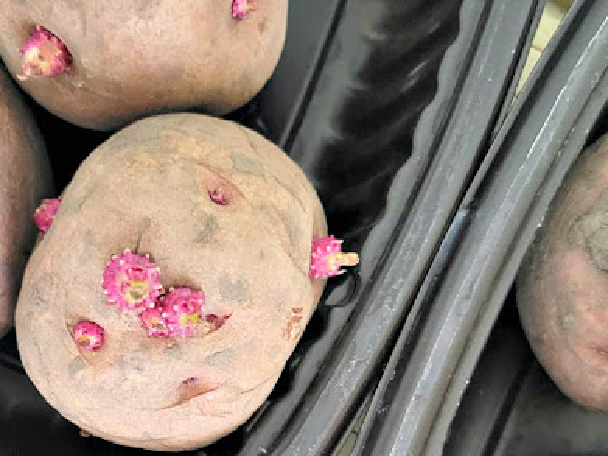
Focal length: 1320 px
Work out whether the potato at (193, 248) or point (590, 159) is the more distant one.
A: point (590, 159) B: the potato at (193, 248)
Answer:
A
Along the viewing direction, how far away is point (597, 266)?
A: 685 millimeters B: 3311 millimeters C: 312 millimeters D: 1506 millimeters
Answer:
C
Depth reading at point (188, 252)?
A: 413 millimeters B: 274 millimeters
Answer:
B
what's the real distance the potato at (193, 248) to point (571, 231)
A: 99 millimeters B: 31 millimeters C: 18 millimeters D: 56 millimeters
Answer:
A
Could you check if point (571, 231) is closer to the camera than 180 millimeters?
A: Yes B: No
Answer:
B
